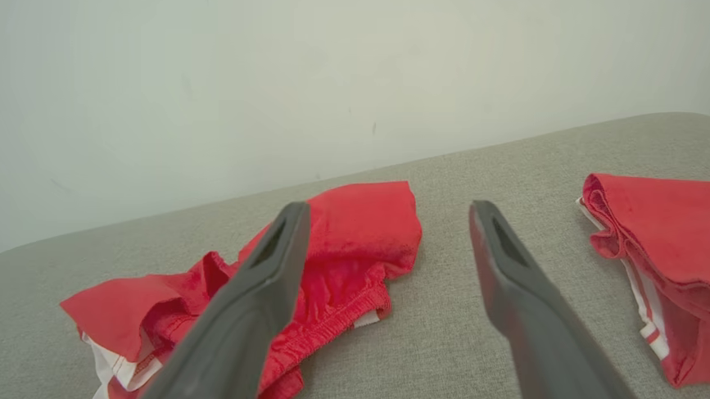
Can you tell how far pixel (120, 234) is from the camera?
52.4 centimetres
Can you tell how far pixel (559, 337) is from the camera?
6.9 centimetres
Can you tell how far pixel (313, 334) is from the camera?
25.7 centimetres
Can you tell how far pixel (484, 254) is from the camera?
9.1 centimetres
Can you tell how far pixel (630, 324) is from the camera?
23.2 centimetres
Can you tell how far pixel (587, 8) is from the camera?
50.4 centimetres
